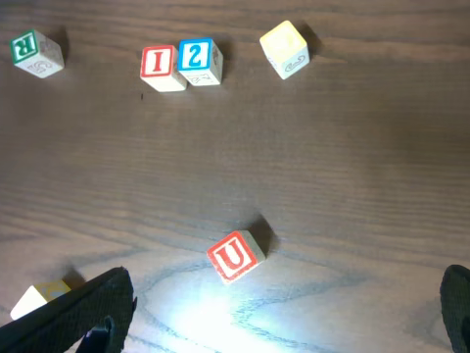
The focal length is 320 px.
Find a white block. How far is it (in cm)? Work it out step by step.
Location: (201, 60)
Endpoints: (200, 38), (200, 85)
Apparent span = 85 - 38 = 47 px
Real span ≈ 4.0 cm
Distance from the camera = focal length × real span / apparent span = 320 × 4.0 / 47 = 27.2 cm
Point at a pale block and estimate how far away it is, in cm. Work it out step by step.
Location: (160, 74)
Endpoints: (163, 45), (163, 91)
Apparent span = 91 - 45 = 46 px
Real span ≈ 4.2 cm
Distance from the camera = focal length × real span / apparent span = 320 × 4.2 / 46 = 29.2 cm
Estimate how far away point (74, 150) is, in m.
0.314
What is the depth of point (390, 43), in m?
0.277
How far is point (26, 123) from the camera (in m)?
0.330
